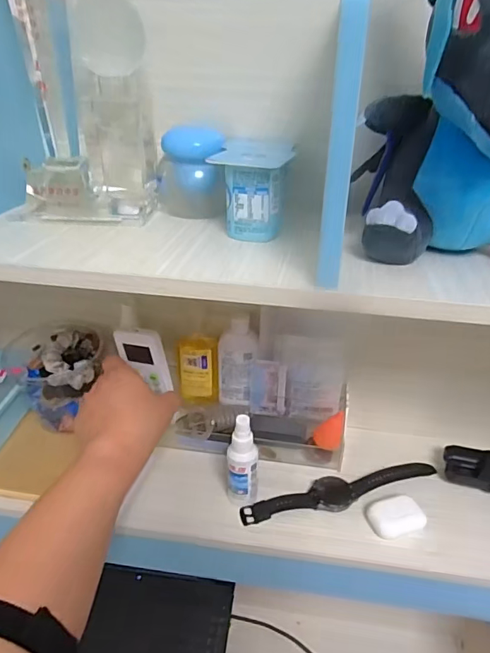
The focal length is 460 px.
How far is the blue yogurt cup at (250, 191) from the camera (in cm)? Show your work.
Endpoints: (250, 139), (250, 242)
Actual span ≈ 9.1 cm
Apparent span = 242 − 139 = 103 px
Depth = focal length × actual span / apparent span = 460 × 9.1 / 103 = 40.6 cm
